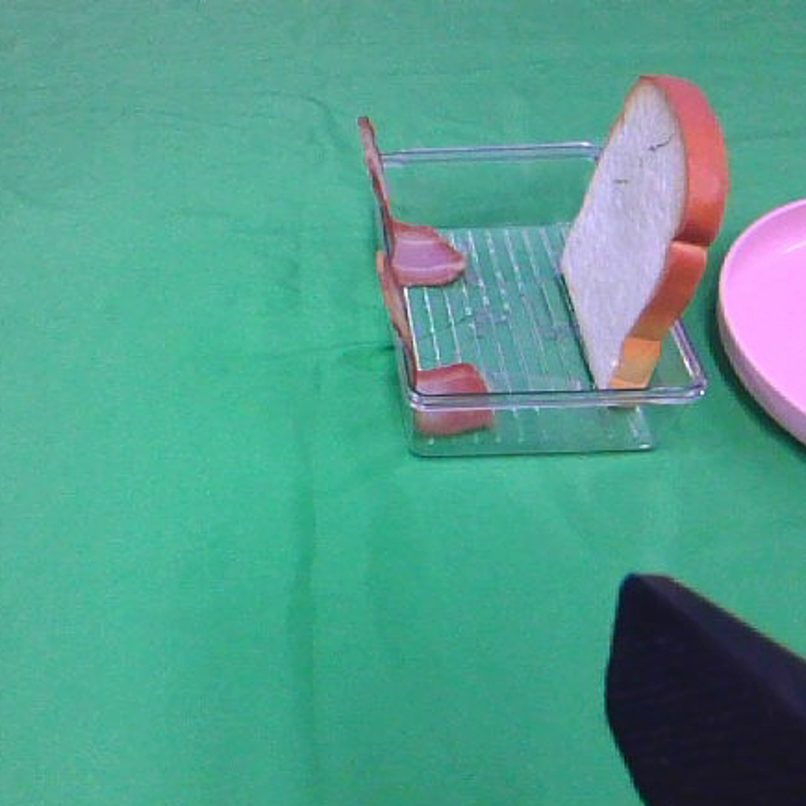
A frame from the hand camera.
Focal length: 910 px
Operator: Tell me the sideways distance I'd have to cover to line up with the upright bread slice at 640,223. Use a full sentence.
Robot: With respect to the gripper tips, the lateral displacement of the upright bread slice at 640,223 is 16.7 cm right.
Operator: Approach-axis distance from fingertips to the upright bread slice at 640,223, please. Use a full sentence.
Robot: To be level with the upright bread slice at 640,223, the gripper must still advance 31.4 cm.
